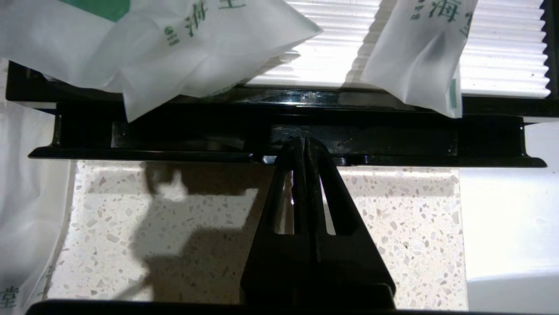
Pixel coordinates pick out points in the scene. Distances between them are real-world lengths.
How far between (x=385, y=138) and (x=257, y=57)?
92 mm

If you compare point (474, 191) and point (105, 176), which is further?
point (474, 191)

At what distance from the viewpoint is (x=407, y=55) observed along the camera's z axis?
0.096 metres

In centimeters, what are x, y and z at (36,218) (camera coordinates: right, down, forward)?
(-12.5, 3.0, 14.4)

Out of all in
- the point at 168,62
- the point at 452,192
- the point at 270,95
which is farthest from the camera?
the point at 452,192

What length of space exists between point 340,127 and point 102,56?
109mm

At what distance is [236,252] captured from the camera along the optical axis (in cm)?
16.6

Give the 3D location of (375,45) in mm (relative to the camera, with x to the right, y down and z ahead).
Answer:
(35, -42, 103)

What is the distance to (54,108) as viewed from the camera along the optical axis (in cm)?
10.9

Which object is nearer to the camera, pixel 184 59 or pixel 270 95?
pixel 184 59

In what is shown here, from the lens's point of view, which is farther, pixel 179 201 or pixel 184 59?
pixel 179 201

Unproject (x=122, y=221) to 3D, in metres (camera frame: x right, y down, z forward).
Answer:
(-0.090, 0.035, 0.161)

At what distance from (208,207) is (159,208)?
28 millimetres

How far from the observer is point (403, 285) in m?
0.177

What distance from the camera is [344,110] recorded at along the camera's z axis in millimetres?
109

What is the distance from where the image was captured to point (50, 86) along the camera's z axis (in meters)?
0.099

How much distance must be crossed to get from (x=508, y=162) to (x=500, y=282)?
245 millimetres

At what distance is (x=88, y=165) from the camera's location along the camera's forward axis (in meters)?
0.162

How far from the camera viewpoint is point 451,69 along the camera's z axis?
0.309 feet

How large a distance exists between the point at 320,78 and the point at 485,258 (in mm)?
319

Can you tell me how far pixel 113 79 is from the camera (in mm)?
76

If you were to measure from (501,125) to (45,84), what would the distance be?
19.7 cm

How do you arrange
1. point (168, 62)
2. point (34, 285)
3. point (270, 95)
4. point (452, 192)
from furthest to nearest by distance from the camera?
point (452, 192)
point (34, 285)
point (270, 95)
point (168, 62)
